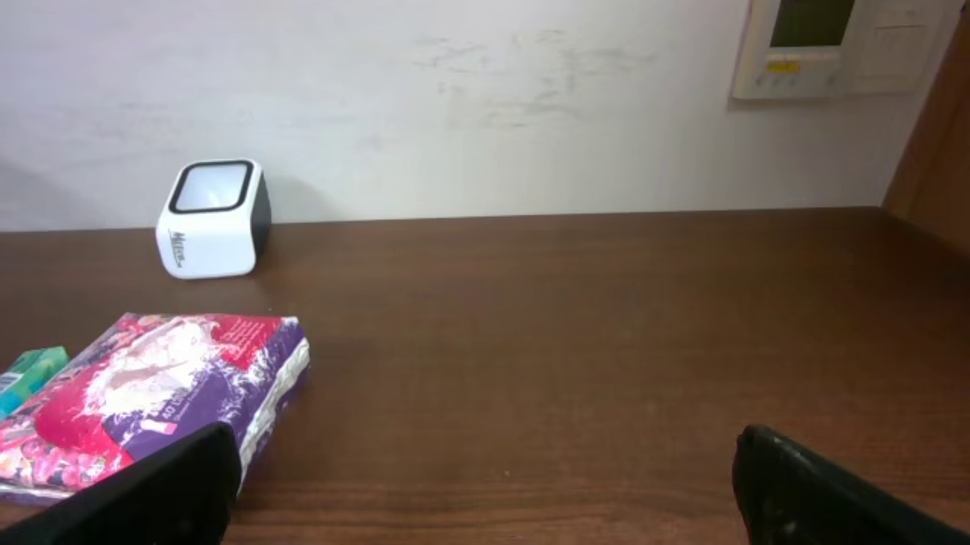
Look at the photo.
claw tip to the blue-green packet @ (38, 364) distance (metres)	0.345
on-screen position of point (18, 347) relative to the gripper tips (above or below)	above
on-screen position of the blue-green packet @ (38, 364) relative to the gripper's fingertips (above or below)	above
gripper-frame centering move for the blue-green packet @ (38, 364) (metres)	left by 0.276, down by 0.107
